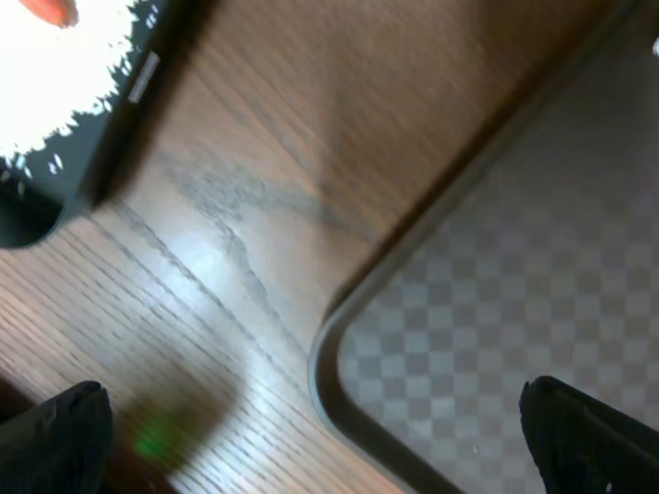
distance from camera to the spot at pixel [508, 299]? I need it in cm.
About 22.7 cm.
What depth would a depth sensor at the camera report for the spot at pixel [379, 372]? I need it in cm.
About 23.4 cm.
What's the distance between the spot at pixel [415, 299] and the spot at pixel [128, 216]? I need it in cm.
About 15.1 cm.
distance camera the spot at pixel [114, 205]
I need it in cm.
About 22.0 cm.
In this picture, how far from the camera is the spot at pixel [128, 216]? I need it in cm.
About 22.1 cm.
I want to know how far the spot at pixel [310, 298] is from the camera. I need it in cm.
About 22.9 cm.
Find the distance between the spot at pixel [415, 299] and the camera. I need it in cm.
About 22.6 cm.
